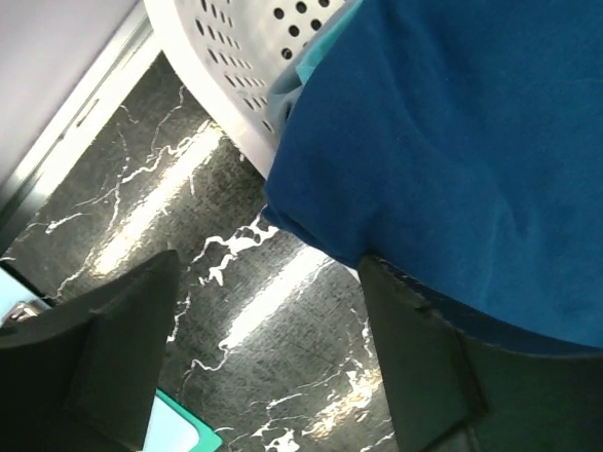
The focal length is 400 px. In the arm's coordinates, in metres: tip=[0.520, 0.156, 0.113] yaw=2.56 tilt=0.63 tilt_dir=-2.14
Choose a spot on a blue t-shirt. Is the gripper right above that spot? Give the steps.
Blue t-shirt: at (459, 134)
Spot straight below the gripper: (273, 203)
Gap right in the picture ~ 0.071 m
Gap up in the picture ~ 0.047 m
Picture right, in the arm's axes = (cos(yaw), sin(yaw)) = (cos(2.56), sin(2.56)) = (-0.836, 0.549)
Picture up, in the arm's axes = (-sin(yaw), cos(yaw)) = (-0.549, -0.836)
Move = gap right * picture right + gap up * picture up = 0.071 * (-0.836, 0.549) + 0.047 * (-0.549, -0.836) = (-0.085, 0.000) m
Goal = tip + move = (0.520, 0.156) + (-0.085, 0.000) = (0.435, 0.156) m
Distance to move = sqrt((-0.085)**2 + 0.000**2) = 0.085 m
Lined up (within 0.02 m)? 0.085 >= 0.02, so no
